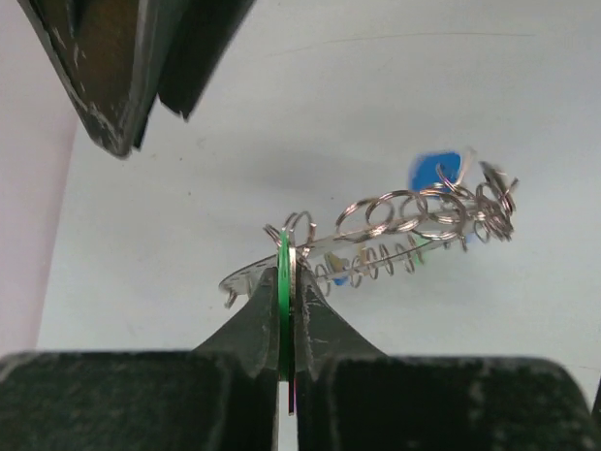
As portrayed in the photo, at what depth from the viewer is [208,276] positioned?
48.0 centimetres

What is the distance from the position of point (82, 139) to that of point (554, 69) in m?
0.613

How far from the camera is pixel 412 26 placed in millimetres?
374

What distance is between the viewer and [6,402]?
0.032 m

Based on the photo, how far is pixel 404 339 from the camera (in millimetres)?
361

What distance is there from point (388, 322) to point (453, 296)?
61 mm

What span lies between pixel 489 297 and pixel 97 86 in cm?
31.2

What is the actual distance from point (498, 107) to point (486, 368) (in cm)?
34.9

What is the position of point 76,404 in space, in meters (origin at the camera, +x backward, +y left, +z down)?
(-0.032, 0.017, 0.014)

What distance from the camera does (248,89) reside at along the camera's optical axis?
466 mm

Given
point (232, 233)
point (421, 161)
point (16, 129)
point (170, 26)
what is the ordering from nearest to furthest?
point (170, 26) < point (421, 161) < point (232, 233) < point (16, 129)

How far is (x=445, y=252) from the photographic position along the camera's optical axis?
34.9cm

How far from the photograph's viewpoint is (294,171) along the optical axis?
0.429m

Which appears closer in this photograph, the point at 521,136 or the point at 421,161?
the point at 521,136

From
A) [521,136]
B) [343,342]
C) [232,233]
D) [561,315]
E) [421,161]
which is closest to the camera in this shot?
[343,342]

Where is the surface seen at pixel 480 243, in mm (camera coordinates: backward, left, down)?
(-336, -144, 15)

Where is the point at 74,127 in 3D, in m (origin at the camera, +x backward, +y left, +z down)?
(-0.644, 0.355, -0.153)

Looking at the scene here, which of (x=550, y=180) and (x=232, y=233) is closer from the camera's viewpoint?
(x=550, y=180)

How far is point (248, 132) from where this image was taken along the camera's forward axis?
462 mm

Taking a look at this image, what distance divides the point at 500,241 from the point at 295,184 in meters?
0.198

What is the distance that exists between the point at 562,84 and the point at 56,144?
25.74 inches

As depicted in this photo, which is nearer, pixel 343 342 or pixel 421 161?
pixel 343 342

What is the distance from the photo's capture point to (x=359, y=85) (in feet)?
1.302
